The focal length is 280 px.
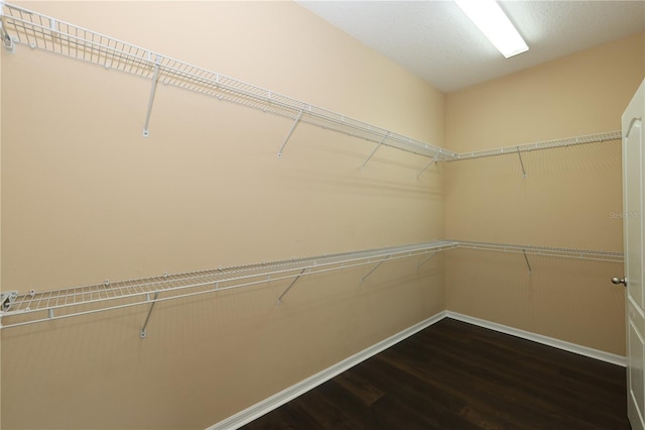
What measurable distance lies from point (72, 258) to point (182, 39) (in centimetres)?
112

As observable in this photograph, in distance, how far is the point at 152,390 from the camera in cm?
128

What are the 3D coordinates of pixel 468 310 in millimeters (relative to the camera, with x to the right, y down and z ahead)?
(1608, 1052, 3037)

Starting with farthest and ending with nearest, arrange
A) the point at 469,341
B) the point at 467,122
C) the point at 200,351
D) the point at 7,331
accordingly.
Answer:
1. the point at 467,122
2. the point at 469,341
3. the point at 200,351
4. the point at 7,331

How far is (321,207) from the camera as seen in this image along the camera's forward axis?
197 cm

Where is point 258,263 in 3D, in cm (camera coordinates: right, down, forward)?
(-38, 29, 163)

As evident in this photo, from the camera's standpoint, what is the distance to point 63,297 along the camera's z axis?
107 centimetres

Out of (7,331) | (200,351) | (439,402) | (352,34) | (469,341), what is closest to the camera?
(7,331)

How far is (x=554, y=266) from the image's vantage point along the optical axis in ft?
8.21

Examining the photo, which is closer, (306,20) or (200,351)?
(200,351)

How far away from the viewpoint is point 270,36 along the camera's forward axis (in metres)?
1.68

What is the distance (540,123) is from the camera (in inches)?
100

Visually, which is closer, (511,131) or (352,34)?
(352,34)

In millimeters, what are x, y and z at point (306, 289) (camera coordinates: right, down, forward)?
(-107, 505, 1876)

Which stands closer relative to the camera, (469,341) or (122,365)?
(122,365)

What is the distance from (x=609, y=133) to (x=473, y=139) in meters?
1.03

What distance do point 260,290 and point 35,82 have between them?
1330 mm

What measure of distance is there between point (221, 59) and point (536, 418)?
2.75 metres

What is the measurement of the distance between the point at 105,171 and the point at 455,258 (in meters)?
3.21

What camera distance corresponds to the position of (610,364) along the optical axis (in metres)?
2.17

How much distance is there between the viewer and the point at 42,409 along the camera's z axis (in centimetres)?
104

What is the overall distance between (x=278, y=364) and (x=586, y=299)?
8.54 feet

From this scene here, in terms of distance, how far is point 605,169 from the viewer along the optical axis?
2.24 metres
